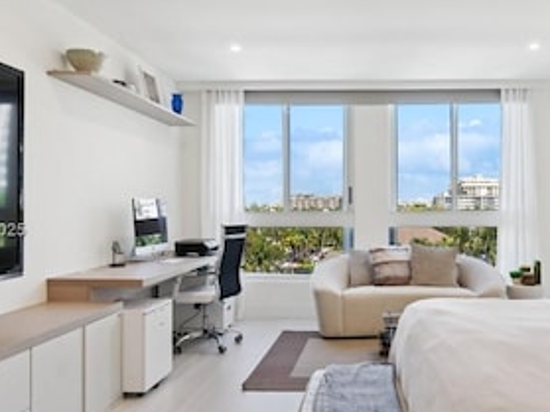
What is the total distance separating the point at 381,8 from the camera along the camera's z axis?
379 cm

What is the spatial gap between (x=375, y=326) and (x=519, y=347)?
3.17 m

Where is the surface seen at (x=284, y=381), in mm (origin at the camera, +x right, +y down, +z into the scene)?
(100, 1260, 3855)

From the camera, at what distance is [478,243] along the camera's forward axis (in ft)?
19.6

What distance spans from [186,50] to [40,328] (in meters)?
2.97

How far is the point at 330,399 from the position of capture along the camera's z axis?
2.30 m

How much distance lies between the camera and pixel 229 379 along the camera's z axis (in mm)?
4006

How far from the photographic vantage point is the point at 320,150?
21.0ft

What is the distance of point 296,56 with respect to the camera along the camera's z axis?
5.11 metres

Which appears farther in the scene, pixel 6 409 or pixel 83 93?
pixel 83 93

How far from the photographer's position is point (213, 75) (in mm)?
6100

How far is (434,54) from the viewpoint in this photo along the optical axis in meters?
4.81

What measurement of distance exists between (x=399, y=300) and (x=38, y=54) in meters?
3.29

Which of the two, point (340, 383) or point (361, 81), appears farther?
point (361, 81)

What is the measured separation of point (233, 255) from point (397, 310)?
1.58 m

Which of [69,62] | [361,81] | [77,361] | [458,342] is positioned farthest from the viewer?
[361,81]

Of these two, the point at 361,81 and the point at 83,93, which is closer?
the point at 83,93

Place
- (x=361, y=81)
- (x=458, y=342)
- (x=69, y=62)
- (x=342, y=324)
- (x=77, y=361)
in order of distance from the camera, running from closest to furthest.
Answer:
(x=458, y=342) < (x=77, y=361) < (x=69, y=62) < (x=342, y=324) < (x=361, y=81)

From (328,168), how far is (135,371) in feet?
11.2

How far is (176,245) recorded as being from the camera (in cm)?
555

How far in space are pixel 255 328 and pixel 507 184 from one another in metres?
3.22

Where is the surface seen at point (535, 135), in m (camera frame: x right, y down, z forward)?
(2.99, -0.83, 5.67)

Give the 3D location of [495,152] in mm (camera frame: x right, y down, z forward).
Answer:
(2613, -636, 5922)
